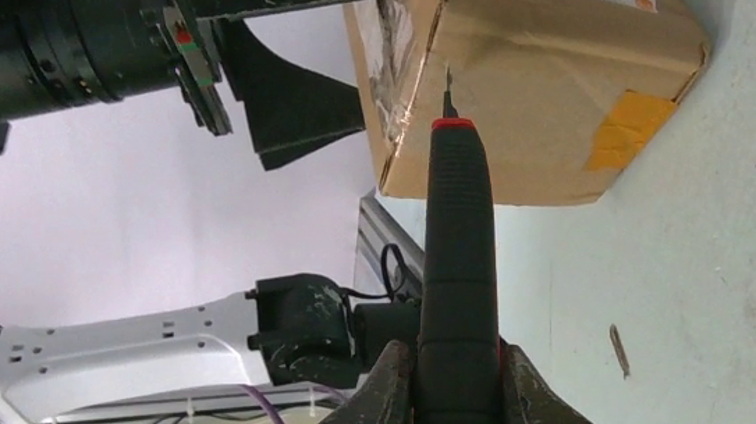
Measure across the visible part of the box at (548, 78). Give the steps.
True size ≈ 14.3 cm
Edge pixels: (358, 78), (695, 78)
Size in the image = 695 − 358 = 337 px
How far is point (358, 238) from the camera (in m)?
0.82
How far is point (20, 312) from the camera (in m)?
0.71
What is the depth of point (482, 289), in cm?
12.9
